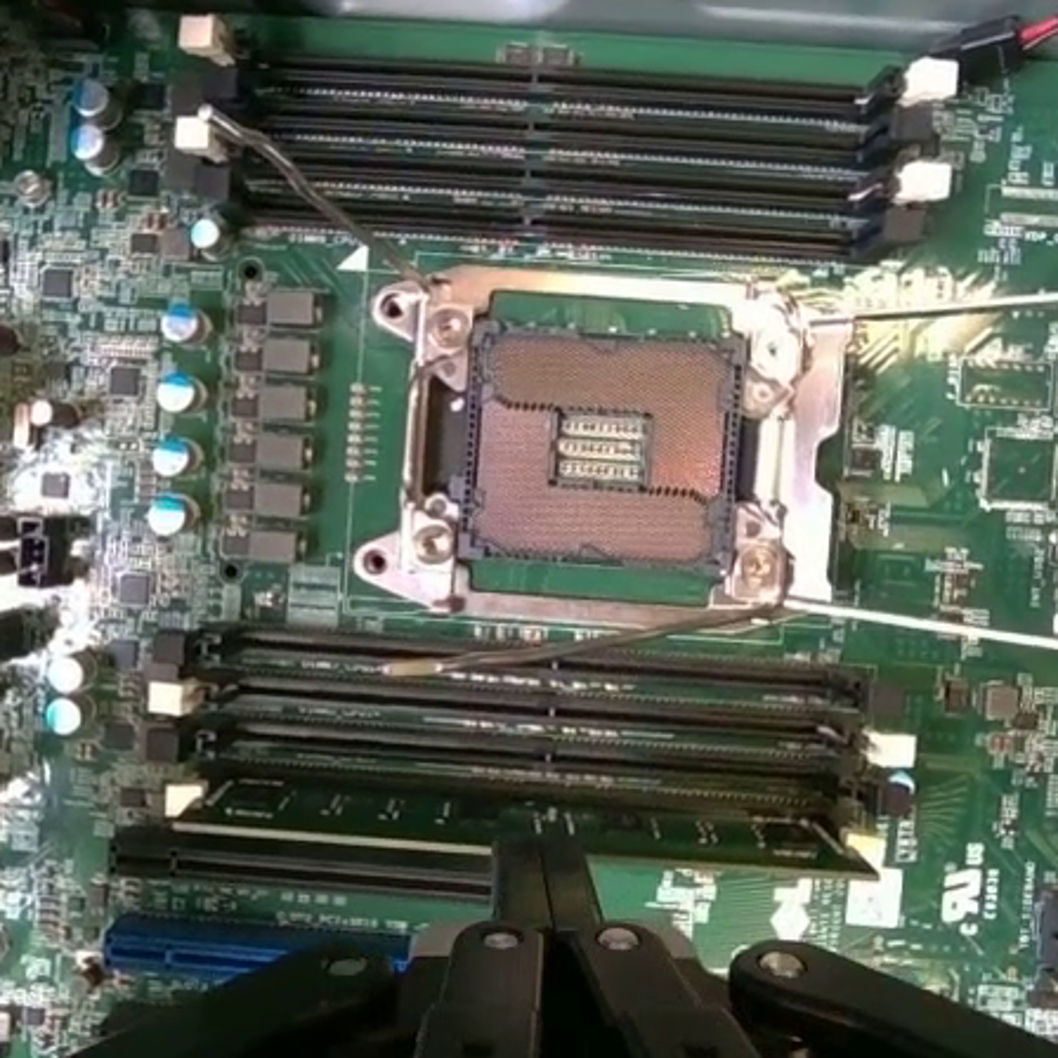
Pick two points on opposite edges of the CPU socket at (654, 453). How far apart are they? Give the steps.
Real span ~ 8.6 cm
Edges: (404, 435), (814, 465)
Span in the image = sqrt((814 - 404)**2 + (465 - 435)**2) = 411 px
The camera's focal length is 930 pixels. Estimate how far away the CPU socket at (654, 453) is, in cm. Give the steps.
Distance = focal length * real span / span in the image = 930 * 8.6 / 411 = 19.5 cm
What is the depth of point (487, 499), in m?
0.204
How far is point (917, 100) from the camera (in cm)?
18.6
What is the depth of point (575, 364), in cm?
20.2
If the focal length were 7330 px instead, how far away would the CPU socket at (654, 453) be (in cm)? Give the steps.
Distance = focal length * real span / span in the image = 7330 * 8.6 / 411 = 153.4 cm
